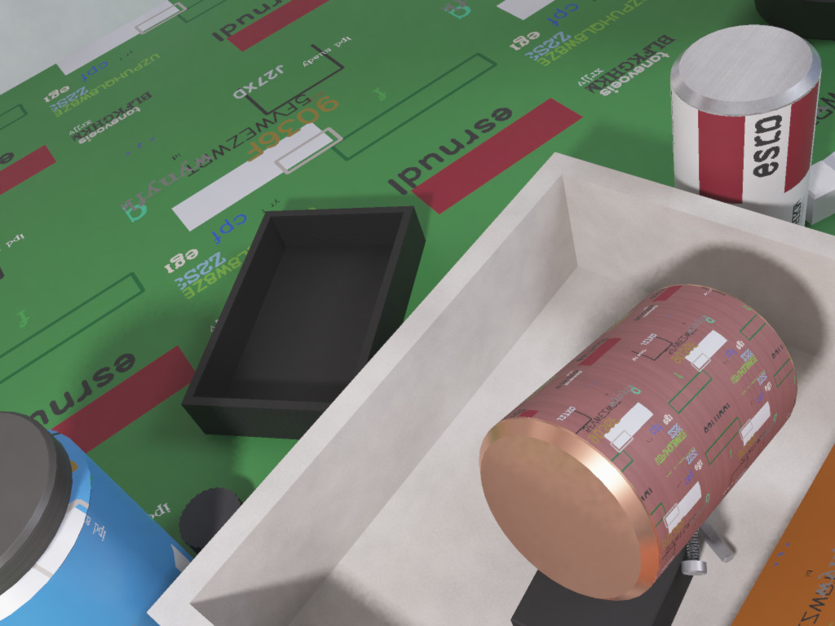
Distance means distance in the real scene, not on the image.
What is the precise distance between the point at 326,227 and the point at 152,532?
0.243m

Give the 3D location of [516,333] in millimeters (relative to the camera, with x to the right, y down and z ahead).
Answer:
(55, 11, 483)

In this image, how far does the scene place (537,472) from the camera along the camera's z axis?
29.3 centimetres

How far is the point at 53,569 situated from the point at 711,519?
27.5 centimetres

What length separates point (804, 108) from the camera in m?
0.394

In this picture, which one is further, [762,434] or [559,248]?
[559,248]

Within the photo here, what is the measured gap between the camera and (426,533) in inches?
16.76

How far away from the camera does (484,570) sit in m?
0.406

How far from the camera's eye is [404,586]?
1.349 feet

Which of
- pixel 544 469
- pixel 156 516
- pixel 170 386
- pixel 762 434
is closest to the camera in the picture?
pixel 544 469

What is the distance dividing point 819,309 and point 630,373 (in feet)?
0.520

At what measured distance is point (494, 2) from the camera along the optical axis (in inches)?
28.36

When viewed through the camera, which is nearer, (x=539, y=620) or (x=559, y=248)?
(x=539, y=620)

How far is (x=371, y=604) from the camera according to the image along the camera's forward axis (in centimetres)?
41.0

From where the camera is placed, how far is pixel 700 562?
0.342 metres

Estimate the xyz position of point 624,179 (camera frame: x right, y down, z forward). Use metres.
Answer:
(0.105, -0.067, 0.444)

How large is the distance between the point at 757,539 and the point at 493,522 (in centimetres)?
11.8

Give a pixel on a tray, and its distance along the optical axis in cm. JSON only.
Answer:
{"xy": [304, 318], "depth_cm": 53.9}
